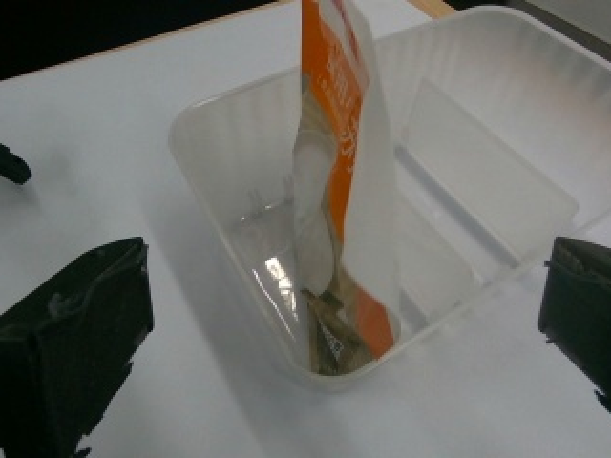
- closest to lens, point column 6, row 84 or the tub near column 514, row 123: The tub near column 514, row 123.
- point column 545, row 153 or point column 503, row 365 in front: Point column 503, row 365.
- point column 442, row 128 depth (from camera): 272 millimeters.
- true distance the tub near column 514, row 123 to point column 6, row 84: 416 millimeters.
